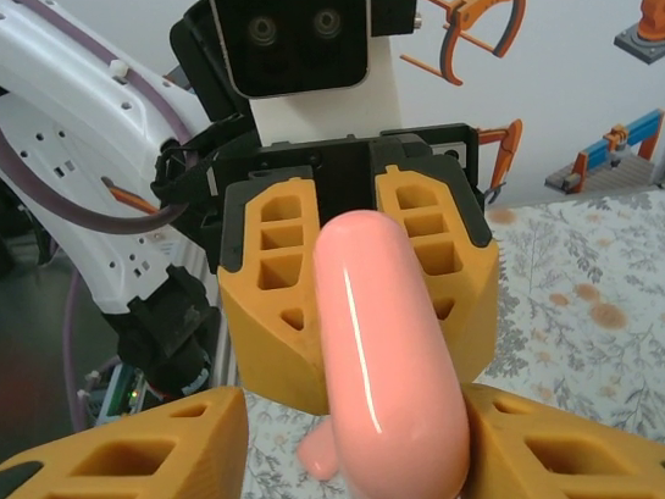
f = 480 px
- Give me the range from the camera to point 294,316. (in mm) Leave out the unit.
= 108
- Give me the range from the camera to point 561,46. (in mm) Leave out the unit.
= 660
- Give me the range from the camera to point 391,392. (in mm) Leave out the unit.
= 73
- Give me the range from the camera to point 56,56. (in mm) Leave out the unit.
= 284
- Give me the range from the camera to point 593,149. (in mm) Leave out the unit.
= 772
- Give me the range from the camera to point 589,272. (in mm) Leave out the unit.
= 615
